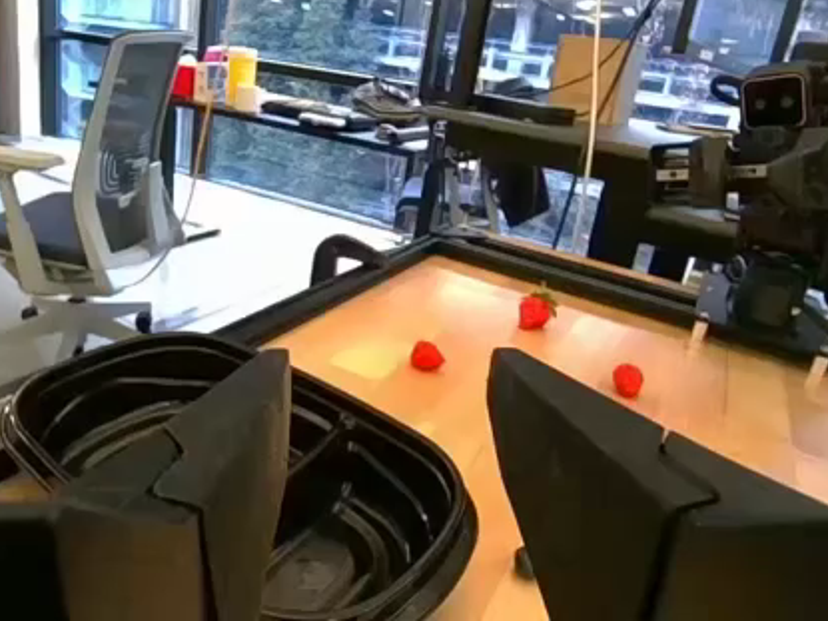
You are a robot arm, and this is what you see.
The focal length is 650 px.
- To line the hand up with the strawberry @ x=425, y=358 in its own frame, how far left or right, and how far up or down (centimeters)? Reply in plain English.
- You'd move 6.5 cm right and 19.1 cm down.
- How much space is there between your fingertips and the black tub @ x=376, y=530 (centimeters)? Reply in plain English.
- Estimated at 24.4 cm.
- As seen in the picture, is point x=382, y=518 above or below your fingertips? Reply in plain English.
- In the picture, point x=382, y=518 is below the fingertips.
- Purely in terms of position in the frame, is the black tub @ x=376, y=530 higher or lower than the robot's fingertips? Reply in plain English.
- The black tub @ x=376, y=530 is lower in the frame.
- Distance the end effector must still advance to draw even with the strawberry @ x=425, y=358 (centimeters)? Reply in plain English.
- Roughly 36.9 cm.
